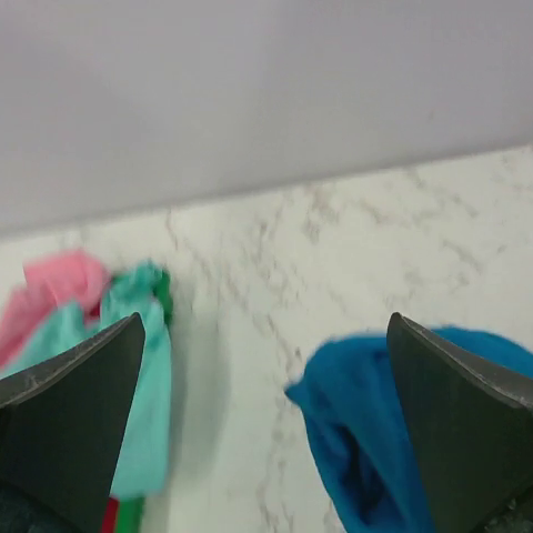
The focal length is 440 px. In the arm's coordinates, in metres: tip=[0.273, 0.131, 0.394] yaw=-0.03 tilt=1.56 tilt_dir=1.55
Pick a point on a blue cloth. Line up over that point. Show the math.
Blue cloth: at (141, 469)
Spot straight below the gripper: (356, 523)
Error right in the picture ≈ -0.195 m
Error up in the picture ≈ 0.040 m
Picture right, in the arm's axes = (cos(yaw), sin(yaw)) = (cos(-0.03), sin(-0.03)) = (1.000, -0.030)
Picture up, in the arm's axes = (-sin(yaw), cos(yaw)) = (0.030, 1.000)
Move = error right × picture right + error up × picture up = -0.195 × (1.000, -0.030) + 0.040 × (0.030, 1.000) = (-0.194, 0.046) m
New position = tip + move = (0.273, 0.131) + (-0.194, 0.046) = (0.079, 0.177) m
Length of the move = √((-0.194)² + 0.046²) = 0.199 m
Lined up before moving (within 0.02 m)? 0.199 ≥ 0.02, so no
